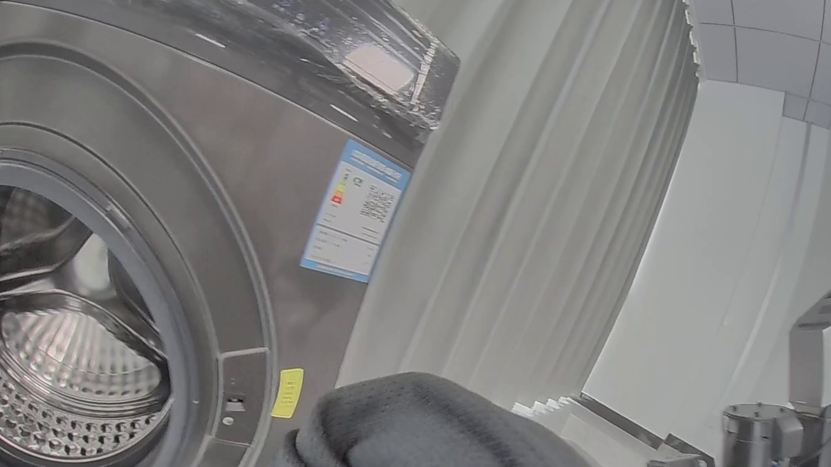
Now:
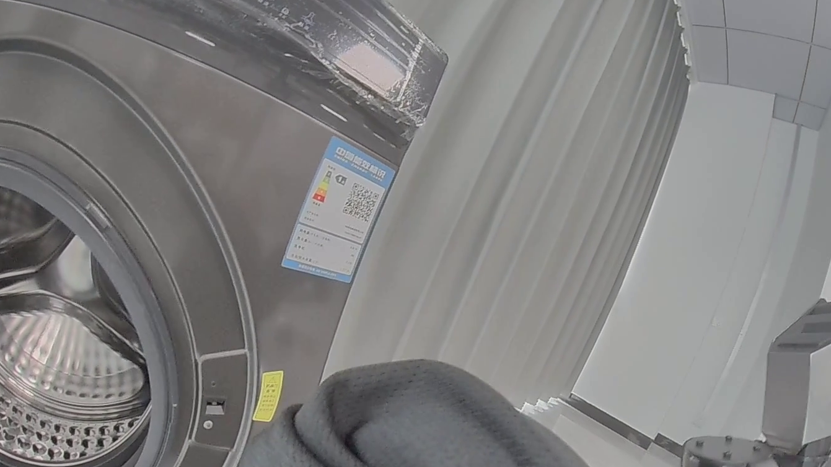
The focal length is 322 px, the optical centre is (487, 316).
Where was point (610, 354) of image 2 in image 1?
[621, 354]
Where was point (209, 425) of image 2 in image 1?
[229, 421]
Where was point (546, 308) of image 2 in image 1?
[557, 307]
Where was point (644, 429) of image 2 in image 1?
[654, 429]
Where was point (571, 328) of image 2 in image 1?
[582, 328]
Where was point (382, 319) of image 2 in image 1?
[395, 319]
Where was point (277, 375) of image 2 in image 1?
[297, 372]
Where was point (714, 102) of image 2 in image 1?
[724, 100]
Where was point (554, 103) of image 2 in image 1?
[563, 103]
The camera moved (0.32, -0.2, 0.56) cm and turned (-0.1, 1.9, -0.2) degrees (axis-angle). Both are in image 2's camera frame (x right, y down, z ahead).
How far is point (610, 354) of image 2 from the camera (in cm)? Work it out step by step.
In image 1: (621, 354)
Lens distortion: small
Corrected for the turn = (621, 354) rotated by (0.1, -1.9, 0.2) degrees = (608, 353)
Shift in x = 608 - 610 = -2 px, too small to triangulate
Depth by eye ~ 230.7 cm
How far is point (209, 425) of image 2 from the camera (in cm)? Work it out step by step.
In image 1: (229, 421)
Lens distortion: too large to triangulate
Depth by eye ~ 22.2 cm
